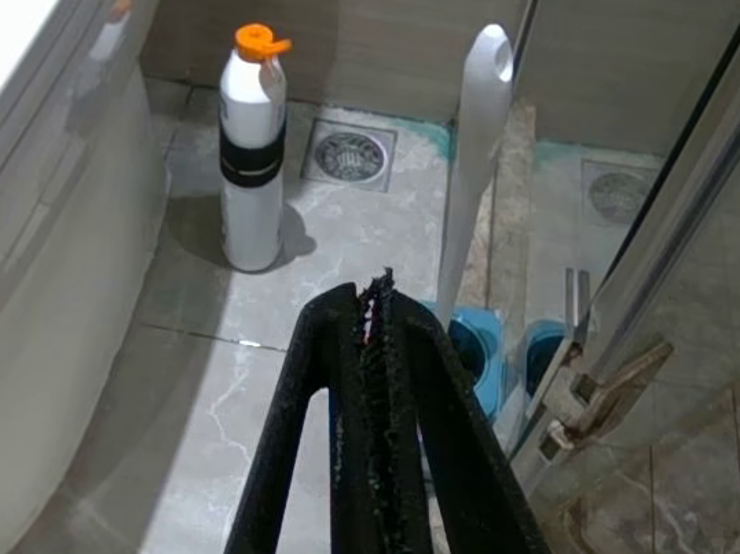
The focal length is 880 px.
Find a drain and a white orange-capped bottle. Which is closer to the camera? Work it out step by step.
Drain: at (348, 153), depth ≈ 98.9 cm
White orange-capped bottle: at (251, 87), depth ≈ 71.5 cm
Depths: 71.5 < 98.9
Answer: white orange-capped bottle
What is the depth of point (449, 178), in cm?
97.9
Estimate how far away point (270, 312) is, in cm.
87.5
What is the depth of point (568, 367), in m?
0.466
